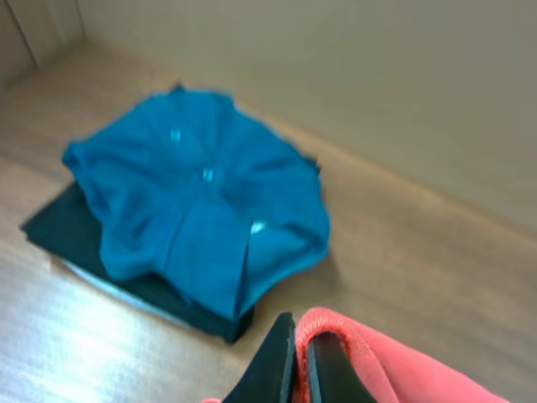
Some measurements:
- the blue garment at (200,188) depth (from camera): 39.2 cm
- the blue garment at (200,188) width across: 24.3 cm
